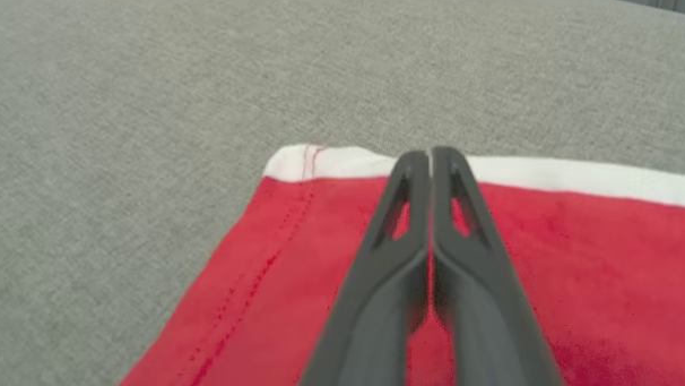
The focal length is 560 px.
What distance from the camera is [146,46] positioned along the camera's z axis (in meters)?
0.290

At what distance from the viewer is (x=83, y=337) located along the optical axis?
0.579 feet

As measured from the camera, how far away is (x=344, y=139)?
0.211m

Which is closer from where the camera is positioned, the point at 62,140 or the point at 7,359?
the point at 7,359

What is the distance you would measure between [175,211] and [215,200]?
14mm

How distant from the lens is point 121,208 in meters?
0.210

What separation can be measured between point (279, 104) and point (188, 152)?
0.040 meters

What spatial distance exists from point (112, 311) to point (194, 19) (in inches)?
6.98

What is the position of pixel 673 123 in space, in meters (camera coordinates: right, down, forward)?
(0.119, -0.024, 0.187)

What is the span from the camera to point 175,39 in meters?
0.290

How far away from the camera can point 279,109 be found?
0.762 ft

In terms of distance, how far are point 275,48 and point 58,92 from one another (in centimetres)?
10.4

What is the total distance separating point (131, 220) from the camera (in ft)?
0.672

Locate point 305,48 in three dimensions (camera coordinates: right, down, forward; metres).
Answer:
(-0.017, -0.068, 0.262)

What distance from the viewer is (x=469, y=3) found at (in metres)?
0.279

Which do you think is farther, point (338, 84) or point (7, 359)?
point (338, 84)

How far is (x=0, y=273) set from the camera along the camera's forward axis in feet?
0.664

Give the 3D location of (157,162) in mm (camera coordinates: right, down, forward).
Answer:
(-70, -12, 223)

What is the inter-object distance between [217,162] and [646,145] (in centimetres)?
15.4

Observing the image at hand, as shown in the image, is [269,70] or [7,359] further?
[269,70]

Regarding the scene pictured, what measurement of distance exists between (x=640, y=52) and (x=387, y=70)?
11.1 centimetres
